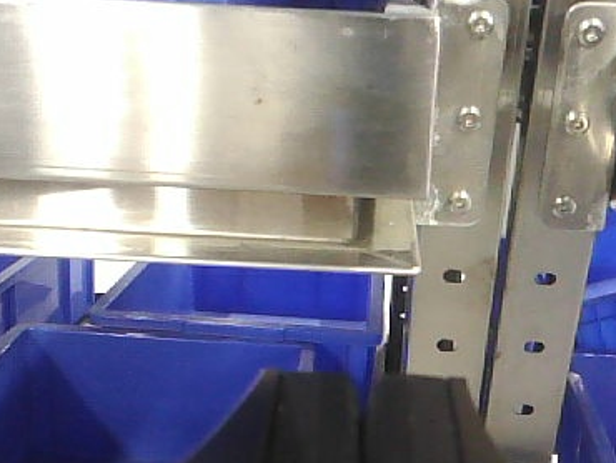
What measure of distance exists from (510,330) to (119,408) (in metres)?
0.599

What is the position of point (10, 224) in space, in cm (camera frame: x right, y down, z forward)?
(-12.8, -0.3, 36.2)

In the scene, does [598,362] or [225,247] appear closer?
[225,247]

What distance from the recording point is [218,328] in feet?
3.120

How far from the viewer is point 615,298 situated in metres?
0.957

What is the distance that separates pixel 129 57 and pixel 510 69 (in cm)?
22.0

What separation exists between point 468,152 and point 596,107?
0.228 ft

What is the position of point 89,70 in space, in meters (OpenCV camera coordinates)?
(-0.082, -0.060, 0.315)

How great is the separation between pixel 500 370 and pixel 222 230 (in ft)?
0.752

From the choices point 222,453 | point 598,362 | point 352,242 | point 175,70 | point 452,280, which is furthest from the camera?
point 598,362

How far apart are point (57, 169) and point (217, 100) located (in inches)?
2.74

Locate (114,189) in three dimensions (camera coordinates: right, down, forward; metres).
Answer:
(-0.080, -0.017, 0.344)

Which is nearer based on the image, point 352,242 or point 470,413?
point 470,413

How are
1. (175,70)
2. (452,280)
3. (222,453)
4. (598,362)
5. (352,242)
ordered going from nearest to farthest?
1. (222,453)
2. (175,70)
3. (352,242)
4. (452,280)
5. (598,362)

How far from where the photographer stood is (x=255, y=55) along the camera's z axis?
0.310 meters

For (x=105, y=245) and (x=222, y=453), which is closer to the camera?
(x=222, y=453)

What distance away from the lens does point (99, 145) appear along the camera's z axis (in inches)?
12.76

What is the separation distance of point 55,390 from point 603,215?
71.3cm

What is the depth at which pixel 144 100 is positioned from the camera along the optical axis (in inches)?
12.48

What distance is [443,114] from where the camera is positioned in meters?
0.433

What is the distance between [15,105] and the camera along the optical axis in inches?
12.64

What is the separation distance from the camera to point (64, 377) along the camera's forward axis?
37.81 inches

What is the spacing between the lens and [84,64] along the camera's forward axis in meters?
0.314
